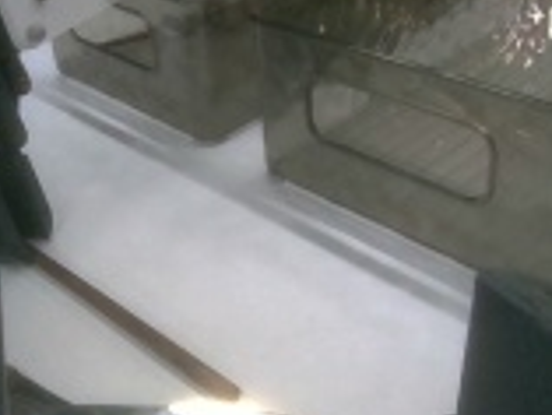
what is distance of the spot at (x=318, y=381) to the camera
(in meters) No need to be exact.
Maybe 0.26 m.

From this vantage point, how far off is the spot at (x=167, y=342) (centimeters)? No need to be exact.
27 cm from the camera.

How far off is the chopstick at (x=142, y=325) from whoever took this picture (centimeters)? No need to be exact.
I'd say 28 cm.

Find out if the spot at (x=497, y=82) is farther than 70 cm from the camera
No.

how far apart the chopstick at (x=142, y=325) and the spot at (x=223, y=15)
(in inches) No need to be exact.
6 in or so.

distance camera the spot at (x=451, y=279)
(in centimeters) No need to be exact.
Estimated at 30 cm.

